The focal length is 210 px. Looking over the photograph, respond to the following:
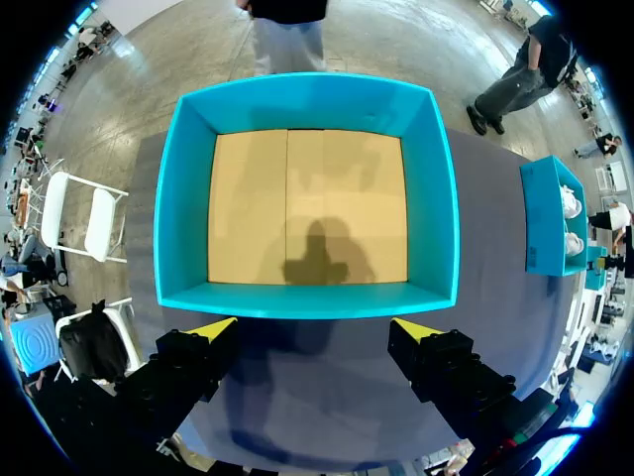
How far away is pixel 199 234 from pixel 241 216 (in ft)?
0.26

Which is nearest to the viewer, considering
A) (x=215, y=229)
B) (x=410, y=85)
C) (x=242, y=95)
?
(x=410, y=85)

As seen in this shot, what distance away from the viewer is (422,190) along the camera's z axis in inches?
11.12

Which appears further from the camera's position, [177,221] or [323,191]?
[323,191]

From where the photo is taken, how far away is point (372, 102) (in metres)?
0.26

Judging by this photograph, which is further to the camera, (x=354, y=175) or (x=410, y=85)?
(x=354, y=175)

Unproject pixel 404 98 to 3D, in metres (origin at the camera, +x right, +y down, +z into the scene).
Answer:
(0.131, -0.211, 0.233)

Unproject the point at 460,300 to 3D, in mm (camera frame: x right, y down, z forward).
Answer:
(299, 120, 346)

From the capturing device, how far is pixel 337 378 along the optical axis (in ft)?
1.13

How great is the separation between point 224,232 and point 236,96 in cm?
22.6

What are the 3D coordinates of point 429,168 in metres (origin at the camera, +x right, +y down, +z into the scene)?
(0.163, -0.107, 0.255)

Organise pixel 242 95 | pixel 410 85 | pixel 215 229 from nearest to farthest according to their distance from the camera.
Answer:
pixel 410 85 → pixel 242 95 → pixel 215 229

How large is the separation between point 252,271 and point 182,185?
179 mm

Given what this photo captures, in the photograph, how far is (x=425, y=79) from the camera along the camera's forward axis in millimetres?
1085

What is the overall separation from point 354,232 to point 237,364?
33.6 cm

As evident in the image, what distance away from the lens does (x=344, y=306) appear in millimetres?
221

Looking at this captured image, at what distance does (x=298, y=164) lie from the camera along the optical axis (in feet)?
1.12

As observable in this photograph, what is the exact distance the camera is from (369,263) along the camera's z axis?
340 millimetres

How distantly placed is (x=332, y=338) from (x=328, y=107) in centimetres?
38.6

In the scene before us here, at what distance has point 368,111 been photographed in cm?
28.0

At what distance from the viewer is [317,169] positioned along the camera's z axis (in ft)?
1.12

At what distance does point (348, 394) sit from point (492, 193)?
548 mm

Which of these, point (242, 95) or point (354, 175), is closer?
point (242, 95)
